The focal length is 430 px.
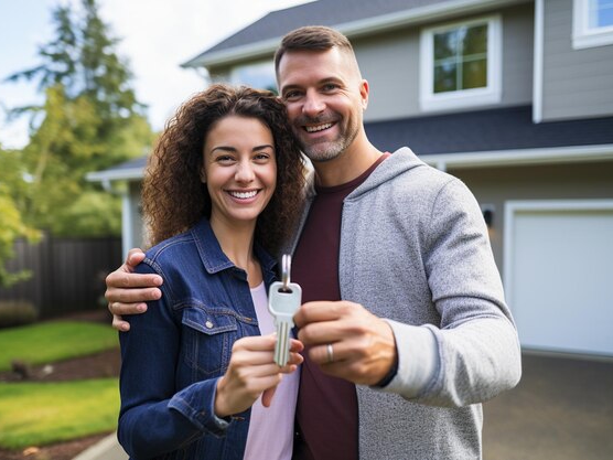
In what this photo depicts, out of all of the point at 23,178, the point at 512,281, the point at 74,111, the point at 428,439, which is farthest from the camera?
the point at 74,111

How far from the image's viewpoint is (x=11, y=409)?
458 cm

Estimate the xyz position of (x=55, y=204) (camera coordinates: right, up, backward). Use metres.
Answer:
(-8.06, 0.81, -13.76)

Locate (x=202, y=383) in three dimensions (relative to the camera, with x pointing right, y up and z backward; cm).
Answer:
(-25, -37, -104)

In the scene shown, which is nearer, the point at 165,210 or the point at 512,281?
the point at 165,210

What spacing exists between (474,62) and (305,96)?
6019 mm

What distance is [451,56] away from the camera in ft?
22.6

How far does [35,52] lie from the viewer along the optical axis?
1970 centimetres

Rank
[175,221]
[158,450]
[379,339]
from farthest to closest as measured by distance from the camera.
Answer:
[175,221] → [158,450] → [379,339]

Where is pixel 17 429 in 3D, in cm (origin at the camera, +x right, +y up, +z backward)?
(-273, -188, -403)

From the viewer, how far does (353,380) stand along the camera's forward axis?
2.62 ft

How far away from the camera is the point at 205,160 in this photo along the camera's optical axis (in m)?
1.56

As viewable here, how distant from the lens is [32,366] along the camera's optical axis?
20.9ft

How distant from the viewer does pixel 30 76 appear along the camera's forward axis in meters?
20.3

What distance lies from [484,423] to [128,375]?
12.6 feet

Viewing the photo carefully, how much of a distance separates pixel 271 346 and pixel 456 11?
7030mm

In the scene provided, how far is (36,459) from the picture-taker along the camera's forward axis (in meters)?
3.53

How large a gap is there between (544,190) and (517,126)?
94 centimetres

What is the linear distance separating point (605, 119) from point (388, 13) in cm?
374

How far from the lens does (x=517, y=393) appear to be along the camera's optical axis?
4779 millimetres

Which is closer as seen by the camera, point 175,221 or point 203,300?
point 203,300

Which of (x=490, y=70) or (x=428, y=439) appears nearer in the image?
(x=428, y=439)

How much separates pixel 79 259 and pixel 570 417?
11.3m
